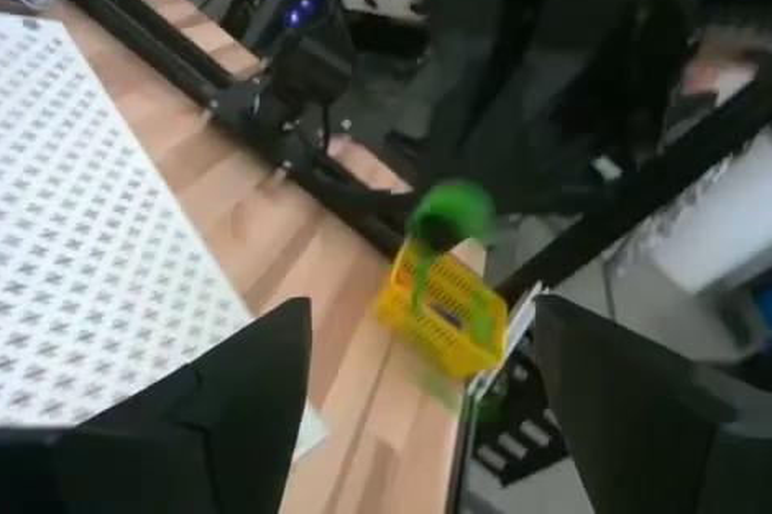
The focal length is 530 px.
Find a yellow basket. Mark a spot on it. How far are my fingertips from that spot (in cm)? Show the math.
Where the fingertips would meet: pixel (431, 316), depth ≈ 11.0 cm
Yellow basket: pixel (437, 327), depth ≈ 56.9 cm
Ahead = object depth - fingertip depth = 56.9 - 11.0 = 45.9 cm
Right of the fingertips ≈ 5.0 cm
Down from the fingertips ≈ 9.2 cm
Straight-line distance = √(ahead² + right² + down²) = √(45.9² + 5.0² + 9.2²) = 47.1 cm
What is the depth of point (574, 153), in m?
0.15
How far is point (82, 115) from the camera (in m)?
0.31
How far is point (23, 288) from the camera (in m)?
0.23
